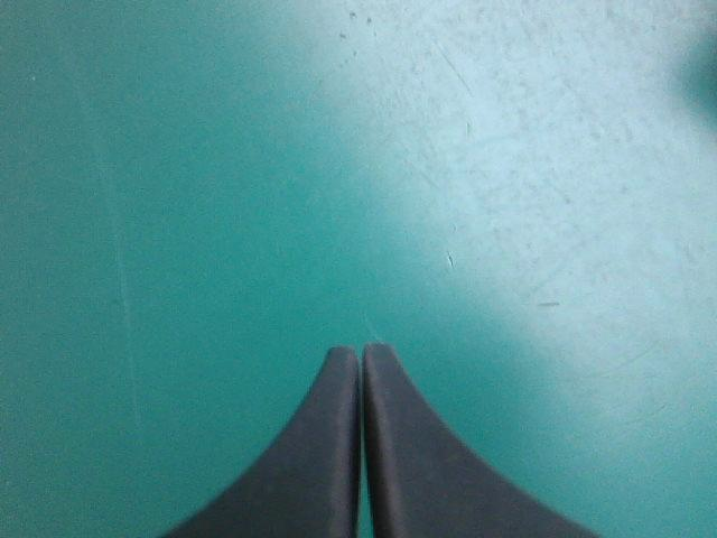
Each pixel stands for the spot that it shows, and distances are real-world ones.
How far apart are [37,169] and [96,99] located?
0.06 m

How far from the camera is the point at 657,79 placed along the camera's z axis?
26.0 cm

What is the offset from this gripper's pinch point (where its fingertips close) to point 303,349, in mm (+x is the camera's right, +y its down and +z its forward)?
(-27, 23, 162)

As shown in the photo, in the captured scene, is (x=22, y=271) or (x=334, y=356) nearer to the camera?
(x=334, y=356)

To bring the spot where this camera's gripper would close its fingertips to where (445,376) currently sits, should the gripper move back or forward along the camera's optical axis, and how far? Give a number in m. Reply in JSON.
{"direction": "forward", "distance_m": 0.145}

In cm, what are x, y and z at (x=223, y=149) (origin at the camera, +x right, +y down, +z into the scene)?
(-7.2, -5.1, 30.7)

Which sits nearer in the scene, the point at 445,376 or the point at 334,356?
the point at 334,356

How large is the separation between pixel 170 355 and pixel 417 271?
0.456 ft

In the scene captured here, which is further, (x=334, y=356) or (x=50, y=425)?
(x=50, y=425)

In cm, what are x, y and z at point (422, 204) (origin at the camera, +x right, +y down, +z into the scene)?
(3.5, -1.9, 27.8)

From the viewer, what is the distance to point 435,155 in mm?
280

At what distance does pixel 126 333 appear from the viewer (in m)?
0.30

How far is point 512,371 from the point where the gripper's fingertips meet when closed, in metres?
0.16

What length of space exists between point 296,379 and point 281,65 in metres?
0.17

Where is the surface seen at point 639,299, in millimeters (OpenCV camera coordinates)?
(128, 26, 250)

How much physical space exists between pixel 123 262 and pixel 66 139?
86mm

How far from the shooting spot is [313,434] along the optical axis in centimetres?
8.2

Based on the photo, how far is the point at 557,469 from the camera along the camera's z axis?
0.819 feet

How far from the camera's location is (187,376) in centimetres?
29.3

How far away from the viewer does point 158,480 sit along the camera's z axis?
0.29m

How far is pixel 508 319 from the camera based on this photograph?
0.26 m

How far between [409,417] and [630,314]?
0.20m

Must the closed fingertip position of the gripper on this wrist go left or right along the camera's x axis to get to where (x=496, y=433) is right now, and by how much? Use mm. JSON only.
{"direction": "right", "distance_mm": 64}

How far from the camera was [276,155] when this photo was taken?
299 mm
